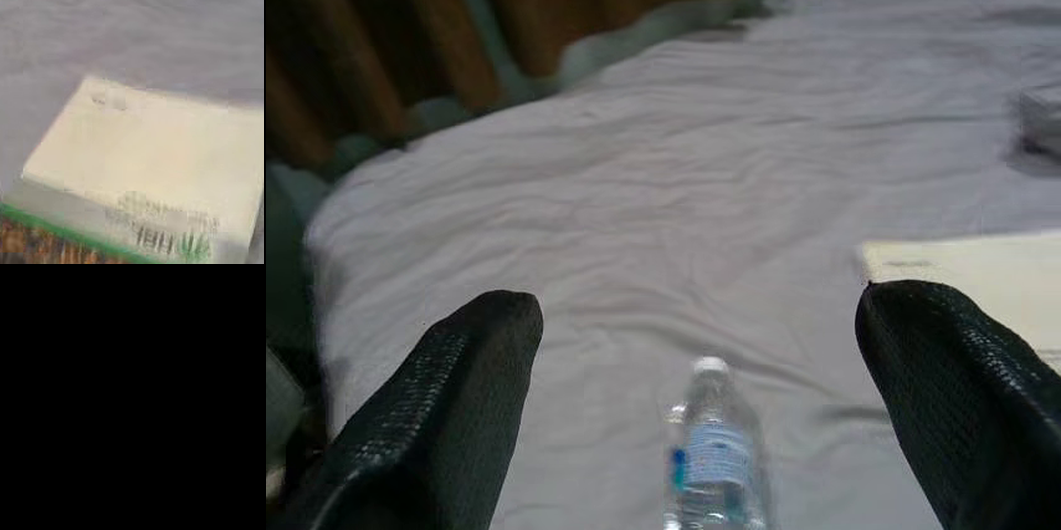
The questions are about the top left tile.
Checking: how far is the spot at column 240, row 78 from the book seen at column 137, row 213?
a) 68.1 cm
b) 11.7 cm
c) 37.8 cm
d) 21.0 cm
d

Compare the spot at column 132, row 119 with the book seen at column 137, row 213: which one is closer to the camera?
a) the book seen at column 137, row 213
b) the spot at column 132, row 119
a

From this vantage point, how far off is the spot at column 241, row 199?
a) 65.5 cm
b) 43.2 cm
b

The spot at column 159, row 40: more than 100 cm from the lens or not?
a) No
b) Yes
a

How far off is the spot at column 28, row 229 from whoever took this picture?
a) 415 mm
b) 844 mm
a

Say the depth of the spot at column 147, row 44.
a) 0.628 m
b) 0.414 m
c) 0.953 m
a

